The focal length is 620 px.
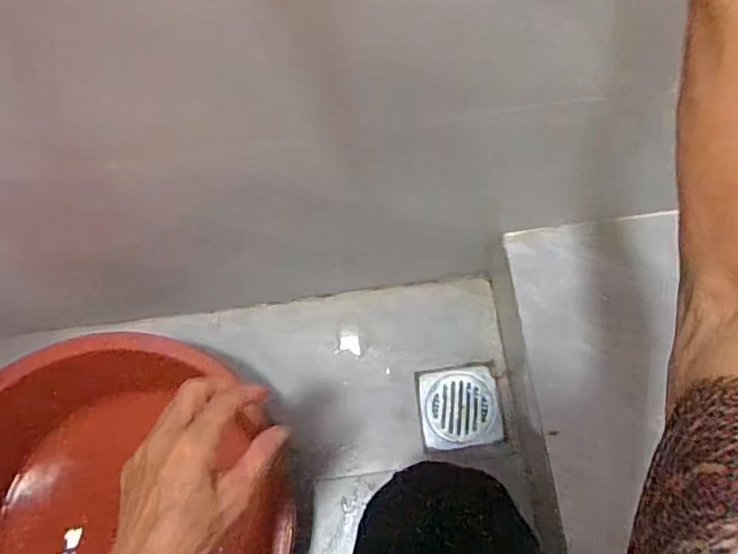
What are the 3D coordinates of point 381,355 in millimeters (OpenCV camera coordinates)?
(17, 102, 797)

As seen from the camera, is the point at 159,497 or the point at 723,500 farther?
the point at 159,497

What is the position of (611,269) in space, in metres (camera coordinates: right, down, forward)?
(0.255, -0.008, 0.630)

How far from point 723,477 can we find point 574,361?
43.9 centimetres

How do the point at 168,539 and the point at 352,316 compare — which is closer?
the point at 168,539

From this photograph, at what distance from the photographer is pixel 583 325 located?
651 mm

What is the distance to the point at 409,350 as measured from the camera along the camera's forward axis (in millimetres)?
794

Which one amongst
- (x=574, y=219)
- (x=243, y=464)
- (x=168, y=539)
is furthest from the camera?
(x=574, y=219)

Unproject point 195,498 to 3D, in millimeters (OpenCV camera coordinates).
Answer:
(-101, 129, 367)

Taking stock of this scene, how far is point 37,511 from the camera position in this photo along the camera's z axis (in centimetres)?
73.0

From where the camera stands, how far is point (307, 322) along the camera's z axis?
0.801m

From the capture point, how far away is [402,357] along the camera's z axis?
79.3 centimetres

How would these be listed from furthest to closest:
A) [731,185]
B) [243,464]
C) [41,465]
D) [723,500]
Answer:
[41,465]
[243,464]
[731,185]
[723,500]

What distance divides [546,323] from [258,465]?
386 millimetres

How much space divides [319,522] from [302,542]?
0.093 feet

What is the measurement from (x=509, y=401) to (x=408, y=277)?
20.3cm

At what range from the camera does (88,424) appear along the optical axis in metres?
0.770

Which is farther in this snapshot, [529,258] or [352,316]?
[352,316]

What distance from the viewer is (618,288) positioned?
625mm

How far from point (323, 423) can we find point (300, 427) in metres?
0.028

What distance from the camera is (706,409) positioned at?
0.245 meters

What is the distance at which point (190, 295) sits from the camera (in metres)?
0.784

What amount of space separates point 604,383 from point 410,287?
0.899 feet
